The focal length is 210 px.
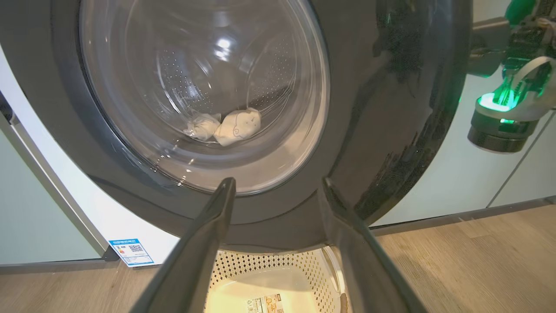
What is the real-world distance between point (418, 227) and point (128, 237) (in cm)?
80.7

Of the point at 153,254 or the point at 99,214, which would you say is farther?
the point at 153,254

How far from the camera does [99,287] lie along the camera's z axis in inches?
21.51

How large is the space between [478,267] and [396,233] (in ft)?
0.72

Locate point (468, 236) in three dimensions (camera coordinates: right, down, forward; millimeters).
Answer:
(593, 261, 631)

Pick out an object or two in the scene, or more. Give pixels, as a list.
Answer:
- pale clothes (230, 126)
- door glass (204, 87)

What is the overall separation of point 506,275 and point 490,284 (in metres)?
0.07

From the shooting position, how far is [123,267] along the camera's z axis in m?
0.59

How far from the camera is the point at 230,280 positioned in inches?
20.90

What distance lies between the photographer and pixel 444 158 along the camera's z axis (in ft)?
1.49

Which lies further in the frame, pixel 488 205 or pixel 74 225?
pixel 488 205

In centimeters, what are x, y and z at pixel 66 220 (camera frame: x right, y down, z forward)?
(-44.4, 14.5, 42.8)

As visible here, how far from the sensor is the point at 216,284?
523 mm

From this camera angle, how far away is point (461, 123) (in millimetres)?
406

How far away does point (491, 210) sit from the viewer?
684mm

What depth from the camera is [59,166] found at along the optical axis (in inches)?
14.02

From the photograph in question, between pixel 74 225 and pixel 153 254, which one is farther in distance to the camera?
pixel 153 254

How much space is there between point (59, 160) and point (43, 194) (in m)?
0.10
